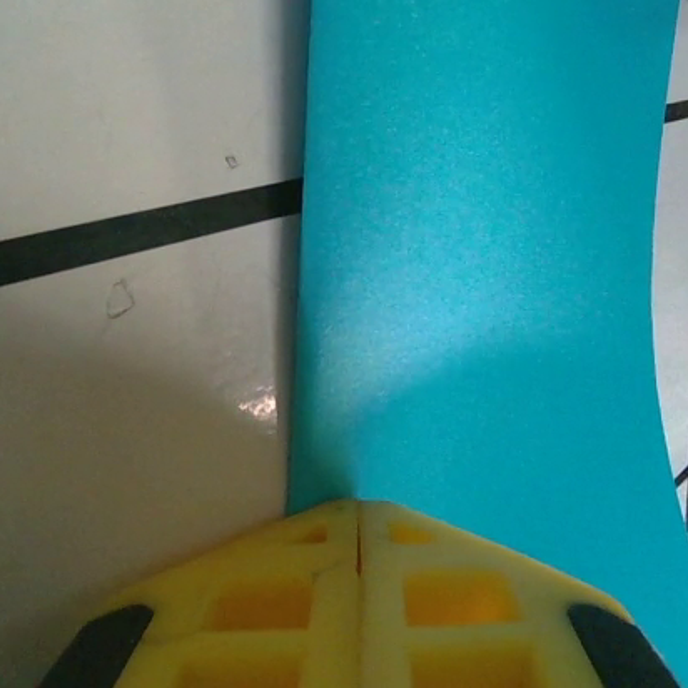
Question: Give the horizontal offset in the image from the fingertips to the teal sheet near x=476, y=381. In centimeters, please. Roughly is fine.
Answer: 2 right

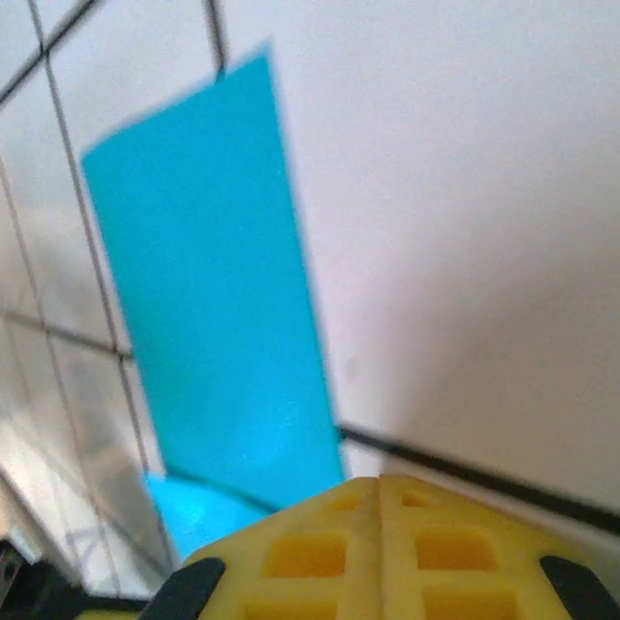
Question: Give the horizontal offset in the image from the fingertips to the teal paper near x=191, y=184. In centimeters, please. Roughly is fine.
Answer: 4 left

